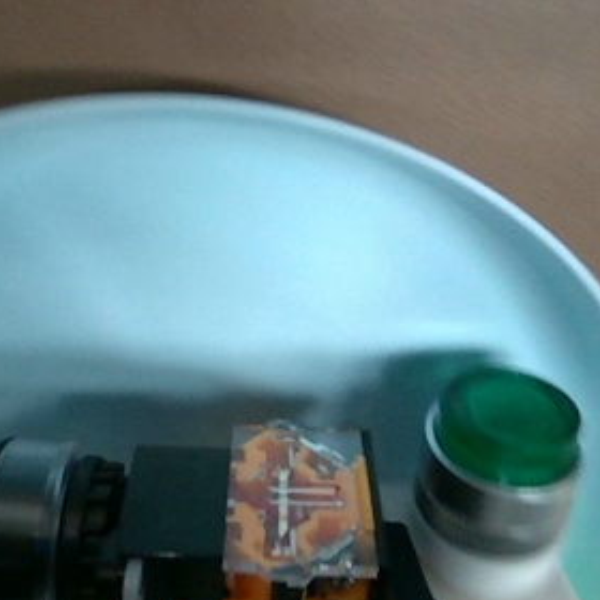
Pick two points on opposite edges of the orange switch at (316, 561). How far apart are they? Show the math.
True size ~ 2.3 cm
Opposite edges: (228, 529), (371, 582)
Size in the image = sqrt((371 - 228)**2 + (582 - 529)**2) = 153 px
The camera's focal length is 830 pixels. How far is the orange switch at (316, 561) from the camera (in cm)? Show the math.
Depth = focal length * true size / size in the image = 830 * 2.3 / 153 = 12.5 cm
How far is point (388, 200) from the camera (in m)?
0.139
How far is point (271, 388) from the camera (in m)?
0.161
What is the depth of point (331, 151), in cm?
13.2
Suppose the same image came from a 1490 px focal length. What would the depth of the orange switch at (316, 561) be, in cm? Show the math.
Depth = focal length * true size / size in the image = 1490 * 2.3 / 153 = 22.4 cm
